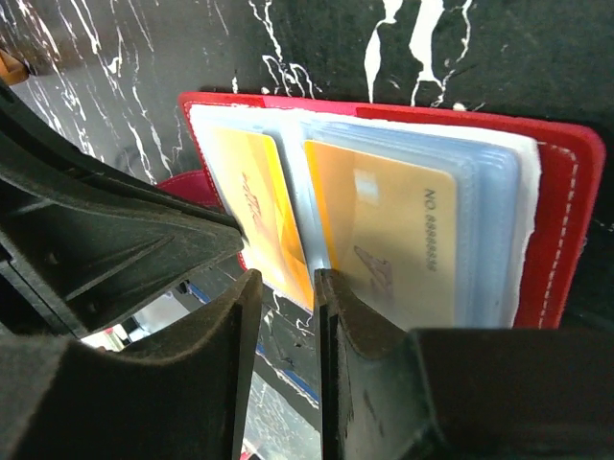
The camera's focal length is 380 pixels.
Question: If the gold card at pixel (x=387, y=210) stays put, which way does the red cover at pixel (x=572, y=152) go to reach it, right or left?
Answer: Left.

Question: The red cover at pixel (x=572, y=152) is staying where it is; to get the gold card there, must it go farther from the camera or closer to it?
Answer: Closer.

